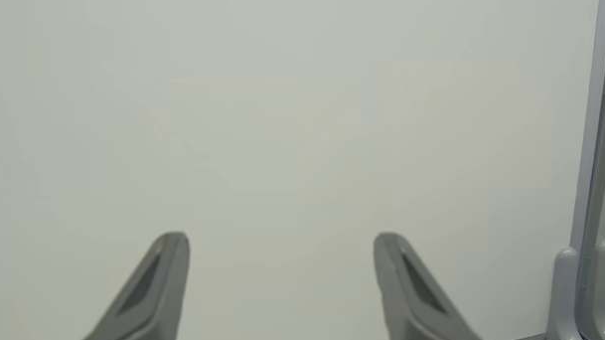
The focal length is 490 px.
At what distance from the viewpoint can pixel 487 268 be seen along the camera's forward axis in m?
0.78

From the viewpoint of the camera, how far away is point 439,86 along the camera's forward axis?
0.68 meters

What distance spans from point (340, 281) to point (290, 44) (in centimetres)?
34.7

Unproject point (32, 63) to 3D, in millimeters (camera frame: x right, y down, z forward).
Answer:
(-307, -121, 557)

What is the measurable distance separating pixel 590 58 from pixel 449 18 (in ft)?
0.78

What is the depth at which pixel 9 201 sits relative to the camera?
587 millimetres

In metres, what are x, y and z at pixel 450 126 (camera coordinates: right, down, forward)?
(0.209, -0.060, 0.697)

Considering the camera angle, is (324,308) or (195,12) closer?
(195,12)

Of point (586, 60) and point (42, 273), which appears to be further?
point (586, 60)

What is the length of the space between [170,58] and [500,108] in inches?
18.07

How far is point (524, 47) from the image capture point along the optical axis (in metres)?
0.69

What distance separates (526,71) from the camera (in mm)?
703

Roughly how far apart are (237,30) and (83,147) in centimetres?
23.5

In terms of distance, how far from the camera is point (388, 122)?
675mm

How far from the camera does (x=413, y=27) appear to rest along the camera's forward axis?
0.65 meters

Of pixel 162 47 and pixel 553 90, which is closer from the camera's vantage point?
pixel 162 47

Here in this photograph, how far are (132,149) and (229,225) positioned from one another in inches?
6.29

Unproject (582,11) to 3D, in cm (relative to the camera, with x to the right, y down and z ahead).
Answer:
(39.3, -22.2, 69.9)

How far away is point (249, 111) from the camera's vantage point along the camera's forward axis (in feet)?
2.06

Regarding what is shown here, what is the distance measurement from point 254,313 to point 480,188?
0.39m

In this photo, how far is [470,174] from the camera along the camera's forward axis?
726mm
